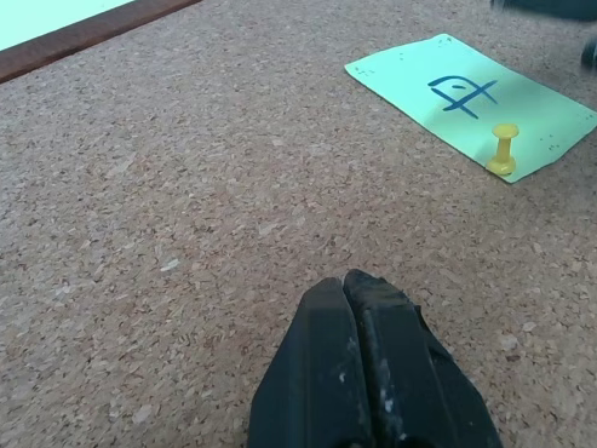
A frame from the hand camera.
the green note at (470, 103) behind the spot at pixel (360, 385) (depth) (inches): 4
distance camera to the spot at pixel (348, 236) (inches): 5
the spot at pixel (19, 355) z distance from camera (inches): 4
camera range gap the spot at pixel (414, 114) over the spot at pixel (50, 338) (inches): 2
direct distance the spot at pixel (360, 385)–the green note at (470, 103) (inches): 5
